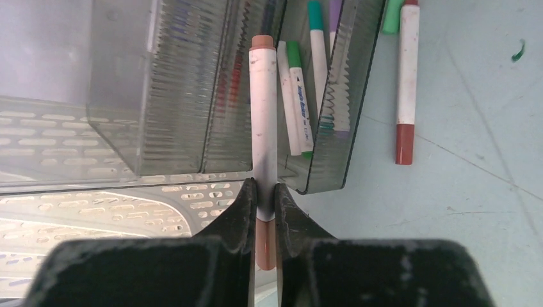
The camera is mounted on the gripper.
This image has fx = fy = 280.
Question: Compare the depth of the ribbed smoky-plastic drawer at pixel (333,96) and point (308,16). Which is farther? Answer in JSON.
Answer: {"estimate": "point (308,16)"}

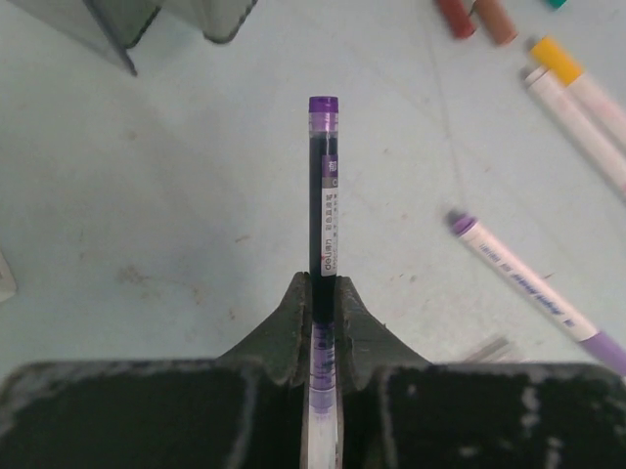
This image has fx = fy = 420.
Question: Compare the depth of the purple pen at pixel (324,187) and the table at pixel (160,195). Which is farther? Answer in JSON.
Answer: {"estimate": "table"}

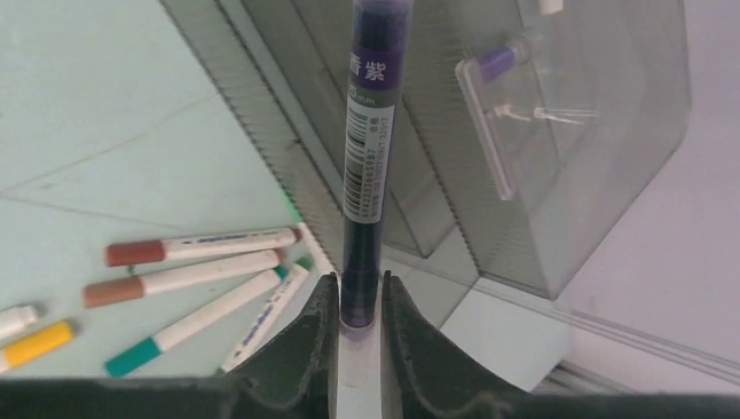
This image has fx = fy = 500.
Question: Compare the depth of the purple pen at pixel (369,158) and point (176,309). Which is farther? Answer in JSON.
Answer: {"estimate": "point (176,309)"}

